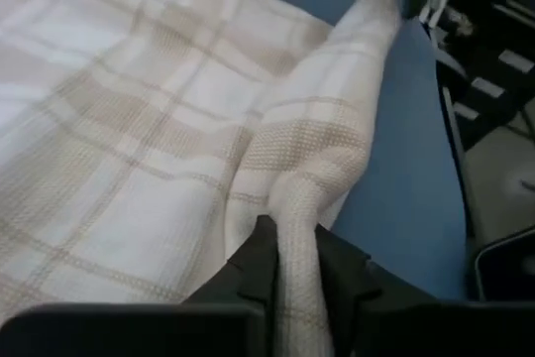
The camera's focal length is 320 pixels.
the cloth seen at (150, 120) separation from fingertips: 8.9 centimetres
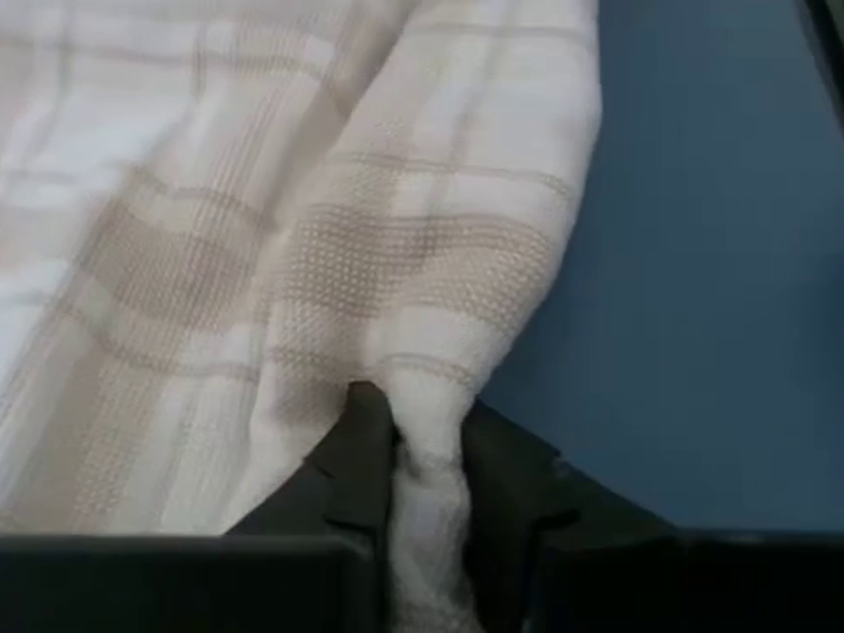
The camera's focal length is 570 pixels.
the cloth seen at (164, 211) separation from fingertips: 7.6 centimetres
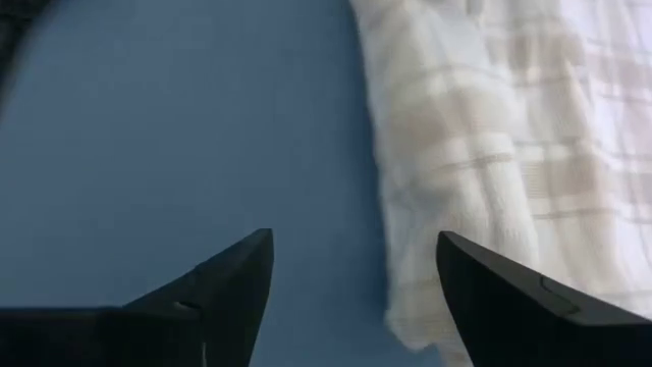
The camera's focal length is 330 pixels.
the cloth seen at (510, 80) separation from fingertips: 15.1 centimetres
